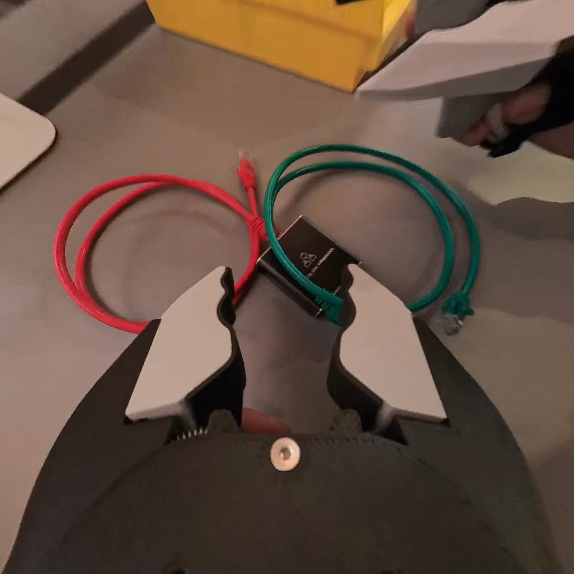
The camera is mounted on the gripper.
1. How far from the camera would you say the grey table at (155, 108) is? Answer in cm.
25.6 cm.
2. which one is more distant the small black switch at (307, 257) or the loose plug at (247, 170)
The loose plug.
3. camera to the spot at pixel (263, 413) distance pls
Answer in cm.
16.3 cm.
4. please estimate depth for the spot at pixel (438, 233)
Answer in cm.
20.2 cm.
5. Where along the depth axis is the spot at pixel (212, 216), counting from the camera? Answer in cm.
21.3 cm.
6. What depth would a depth sensor at the camera report for the spot at pixel (38, 462)? Answer in cm.
15.7 cm.
